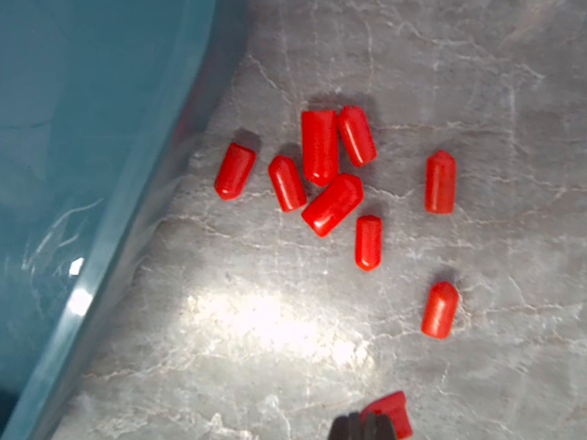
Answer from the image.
- Please tell me the depth of the spot at pixel (331, 23) as seen from the camera. Tell me briefly.
- I'd say 137 millimeters.
- Is the spot at pixel (406, 140) set back farther from the camera than the spot at pixel (336, 356)?
- no
- What's the camera's distance to the spot at pixel (351, 112)? Tell me briefly.
- It's about 136 millimeters away.
- Is the spot at pixel (573, 3) more remote from the camera than the spot at pixel (186, 272)?
- no
